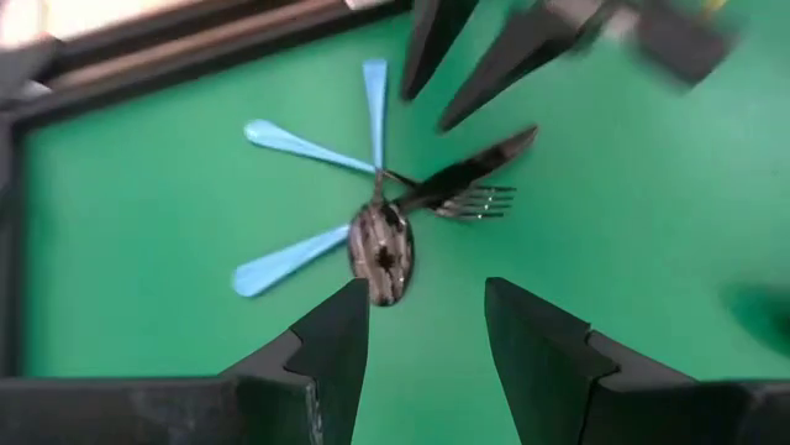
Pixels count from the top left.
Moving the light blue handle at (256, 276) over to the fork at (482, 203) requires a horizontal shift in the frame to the right.
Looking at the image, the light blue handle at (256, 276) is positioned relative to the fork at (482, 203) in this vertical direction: down.
